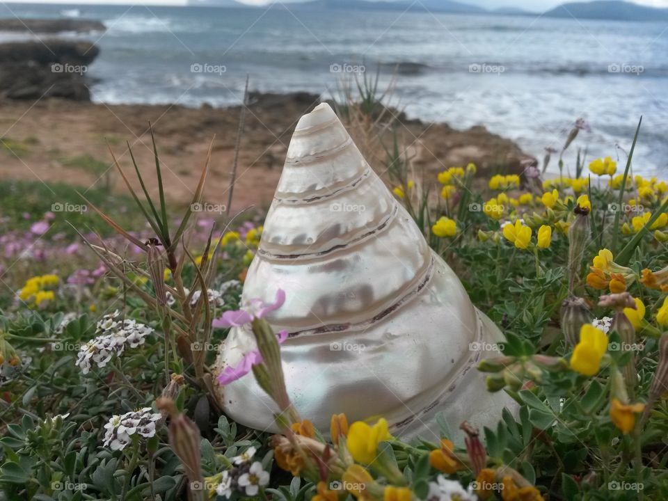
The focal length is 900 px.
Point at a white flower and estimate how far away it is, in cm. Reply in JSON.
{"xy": [111, 341], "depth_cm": 24.9}
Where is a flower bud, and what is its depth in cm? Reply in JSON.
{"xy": [577, 243], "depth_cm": 23.8}
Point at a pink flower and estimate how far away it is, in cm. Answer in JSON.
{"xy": [249, 312], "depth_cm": 17.8}
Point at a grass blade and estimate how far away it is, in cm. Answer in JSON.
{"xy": [621, 191], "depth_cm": 29.2}
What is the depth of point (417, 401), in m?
0.23
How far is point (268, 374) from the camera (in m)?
0.18
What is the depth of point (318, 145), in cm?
24.4
